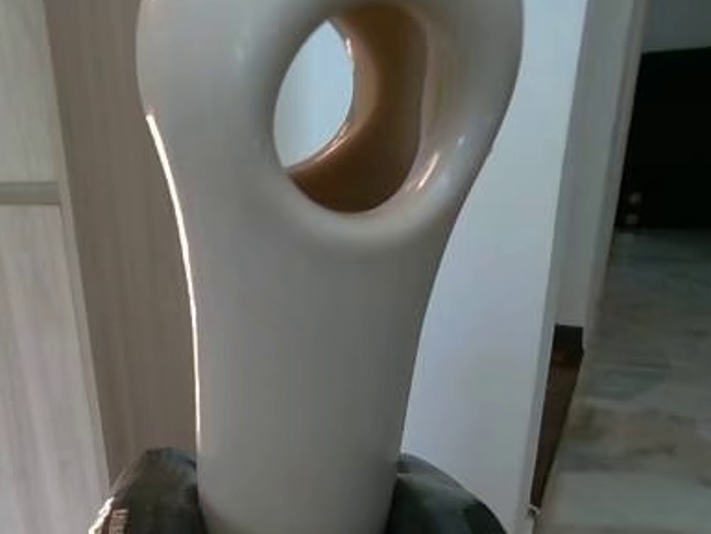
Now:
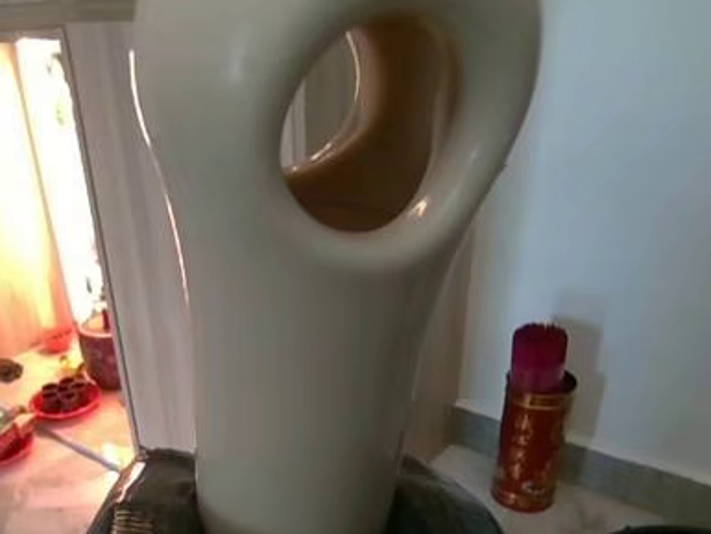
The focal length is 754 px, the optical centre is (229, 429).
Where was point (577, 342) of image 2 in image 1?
hidden
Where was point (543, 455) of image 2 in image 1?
out of view
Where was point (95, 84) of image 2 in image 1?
out of view
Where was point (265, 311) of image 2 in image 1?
moved
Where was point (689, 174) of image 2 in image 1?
[435, 323]
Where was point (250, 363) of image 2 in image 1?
moved
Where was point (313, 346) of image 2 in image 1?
moved
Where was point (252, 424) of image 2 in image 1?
moved
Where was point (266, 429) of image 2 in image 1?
moved
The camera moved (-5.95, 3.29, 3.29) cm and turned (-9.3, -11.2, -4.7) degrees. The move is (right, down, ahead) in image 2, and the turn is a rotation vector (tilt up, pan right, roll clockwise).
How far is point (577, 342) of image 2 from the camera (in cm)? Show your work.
Same point in image 1: hidden, so can't triangulate
Depth ≈ 118.7 cm
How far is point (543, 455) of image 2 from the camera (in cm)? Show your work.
Same point in image 1: out of view, so can't triangulate
Depth ≈ 118.7 cm
